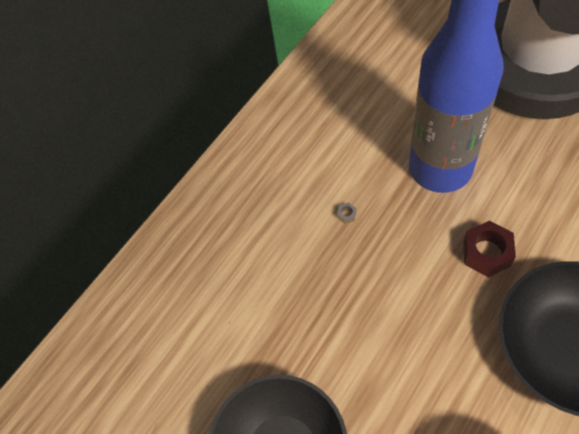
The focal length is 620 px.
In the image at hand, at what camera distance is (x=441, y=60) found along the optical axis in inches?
17.20

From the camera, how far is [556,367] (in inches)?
18.83

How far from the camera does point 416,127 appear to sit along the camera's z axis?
0.516 m

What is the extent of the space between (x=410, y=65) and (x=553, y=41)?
5.76 inches

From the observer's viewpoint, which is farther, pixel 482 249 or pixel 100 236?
pixel 100 236

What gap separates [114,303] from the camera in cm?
54.7

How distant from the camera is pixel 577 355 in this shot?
1.577ft

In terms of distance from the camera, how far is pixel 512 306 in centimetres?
48.8

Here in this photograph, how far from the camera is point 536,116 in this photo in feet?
1.921

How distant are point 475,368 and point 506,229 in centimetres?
12.0

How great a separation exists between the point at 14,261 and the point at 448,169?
2.151 feet

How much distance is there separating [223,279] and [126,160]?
0.520m

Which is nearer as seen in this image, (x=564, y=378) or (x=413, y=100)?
(x=564, y=378)

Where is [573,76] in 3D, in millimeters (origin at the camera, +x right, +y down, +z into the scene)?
(262, -130, 570)

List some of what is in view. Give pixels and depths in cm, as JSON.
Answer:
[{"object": "nut", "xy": [494, 237], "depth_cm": 52.9}]

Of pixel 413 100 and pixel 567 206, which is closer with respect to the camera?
pixel 567 206

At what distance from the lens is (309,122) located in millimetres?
619

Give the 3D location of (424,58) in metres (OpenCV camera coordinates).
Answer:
(0.100, -0.118, 0.458)
